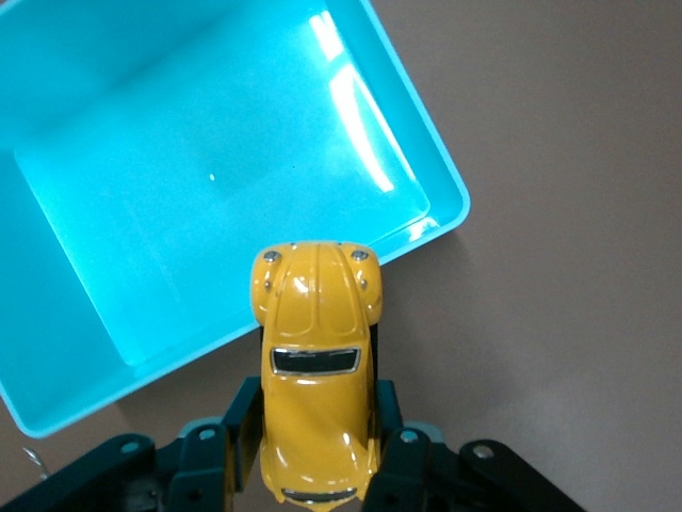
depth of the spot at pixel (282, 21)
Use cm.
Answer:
32.2 cm
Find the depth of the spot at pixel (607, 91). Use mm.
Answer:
305 mm
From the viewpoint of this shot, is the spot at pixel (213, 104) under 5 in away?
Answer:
no
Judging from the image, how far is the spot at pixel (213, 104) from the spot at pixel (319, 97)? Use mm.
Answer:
87 mm
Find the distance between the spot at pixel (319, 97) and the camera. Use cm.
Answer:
32.5 cm
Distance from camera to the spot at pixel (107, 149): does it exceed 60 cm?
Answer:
no
